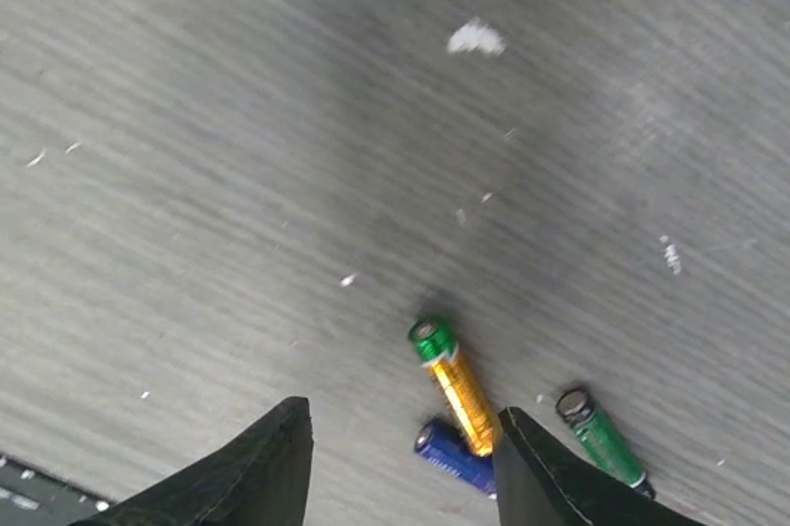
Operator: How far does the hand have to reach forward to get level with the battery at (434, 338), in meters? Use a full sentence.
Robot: The fingertips would draw level with the battery at (434, 338) after a forward move of 0.020 meters.
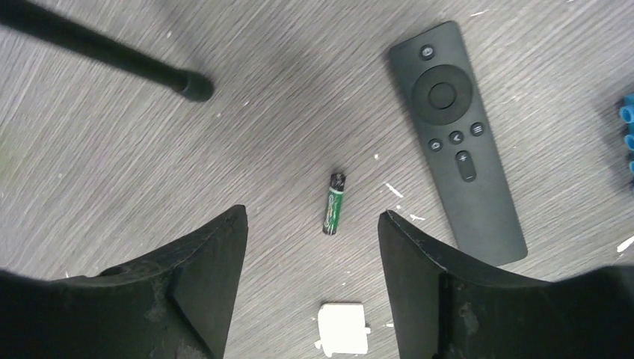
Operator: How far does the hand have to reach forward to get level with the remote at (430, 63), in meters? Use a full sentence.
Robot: The fingertips would draw level with the remote at (430, 63) after a forward move of 0.076 meters.
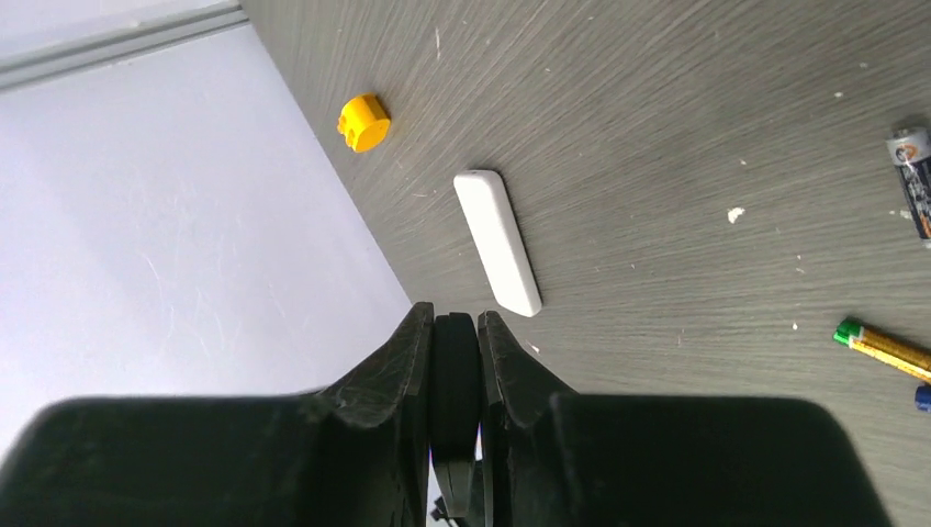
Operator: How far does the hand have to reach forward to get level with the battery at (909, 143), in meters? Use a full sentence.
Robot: The fingertips would draw level with the battery at (909, 143) after a forward move of 0.049 meters.
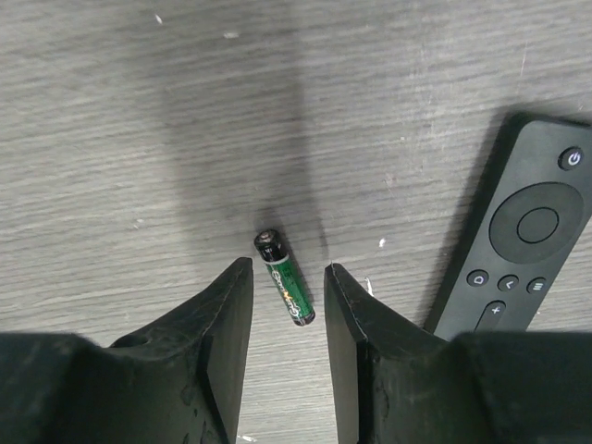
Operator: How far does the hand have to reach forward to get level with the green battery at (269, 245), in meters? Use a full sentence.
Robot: The fingertips would draw level with the green battery at (269, 245) after a forward move of 0.007 meters.
